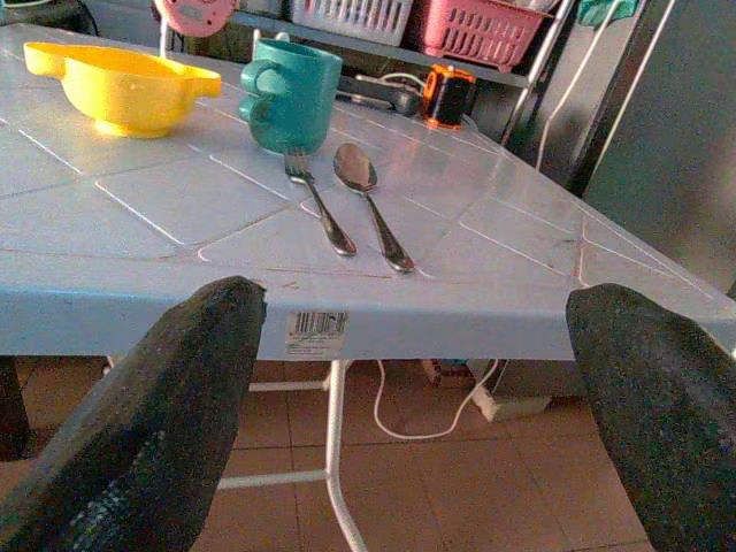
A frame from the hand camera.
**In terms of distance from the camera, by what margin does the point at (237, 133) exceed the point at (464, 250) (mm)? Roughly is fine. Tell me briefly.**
By about 112 millimeters.

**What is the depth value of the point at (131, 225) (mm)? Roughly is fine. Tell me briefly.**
That's 275 millimeters.

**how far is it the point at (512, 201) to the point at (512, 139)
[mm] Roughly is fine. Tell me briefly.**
roughly 650 millimeters

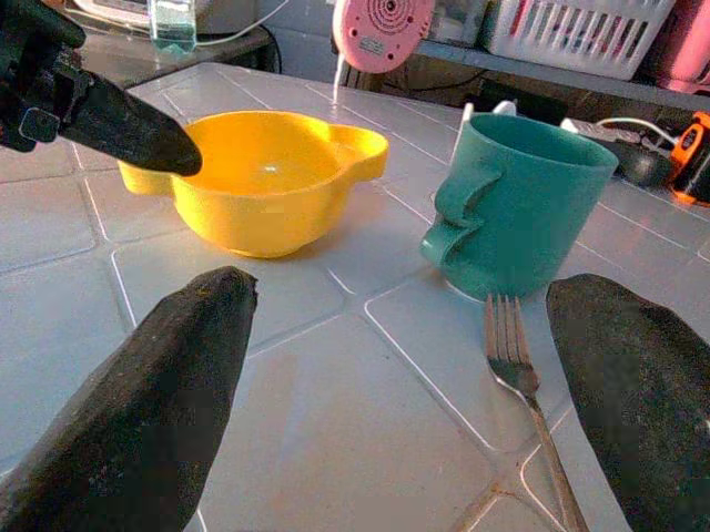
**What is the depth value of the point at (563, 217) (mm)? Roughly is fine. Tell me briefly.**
That's 219 millimeters.

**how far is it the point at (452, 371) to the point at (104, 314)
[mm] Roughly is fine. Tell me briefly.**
roughly 163 millimeters

